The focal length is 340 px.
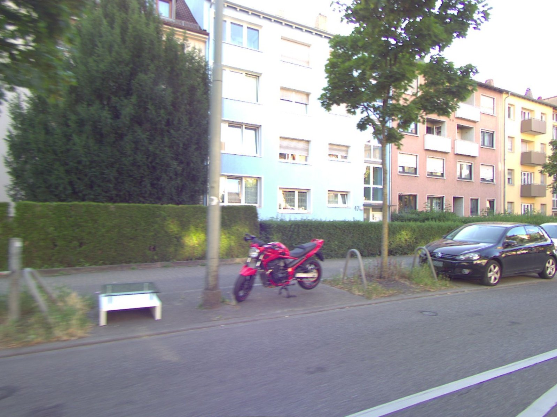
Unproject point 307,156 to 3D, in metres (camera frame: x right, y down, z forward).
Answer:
(1.70, -2.99, 20.62)

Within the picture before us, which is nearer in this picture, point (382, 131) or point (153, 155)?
point (382, 131)

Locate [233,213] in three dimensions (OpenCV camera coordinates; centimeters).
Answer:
(-143, 14, 1062)

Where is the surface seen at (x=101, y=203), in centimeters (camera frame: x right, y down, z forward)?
(-475, -13, 890)

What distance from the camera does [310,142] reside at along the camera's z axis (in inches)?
808

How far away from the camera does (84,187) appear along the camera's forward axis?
385 inches

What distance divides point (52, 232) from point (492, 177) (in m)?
32.6

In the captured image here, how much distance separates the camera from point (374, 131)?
8576 mm

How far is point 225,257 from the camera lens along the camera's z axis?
1026cm

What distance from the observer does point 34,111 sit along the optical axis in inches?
402

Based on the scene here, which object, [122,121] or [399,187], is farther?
[399,187]

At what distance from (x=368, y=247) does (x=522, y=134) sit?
28.0 metres

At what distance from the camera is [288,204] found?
2021cm

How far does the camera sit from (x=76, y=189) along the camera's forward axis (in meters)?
9.77

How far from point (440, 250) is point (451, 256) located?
0.30 metres

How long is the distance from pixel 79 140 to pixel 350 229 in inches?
362

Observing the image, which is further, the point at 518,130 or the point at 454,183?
the point at 518,130

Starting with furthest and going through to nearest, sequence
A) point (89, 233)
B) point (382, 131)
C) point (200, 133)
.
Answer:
1. point (200, 133)
2. point (89, 233)
3. point (382, 131)

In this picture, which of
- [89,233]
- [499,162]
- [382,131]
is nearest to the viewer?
[382,131]

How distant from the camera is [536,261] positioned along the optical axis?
958 cm

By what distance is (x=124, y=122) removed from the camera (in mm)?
10328

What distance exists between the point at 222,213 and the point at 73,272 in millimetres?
4220

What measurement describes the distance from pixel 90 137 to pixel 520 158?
3483cm
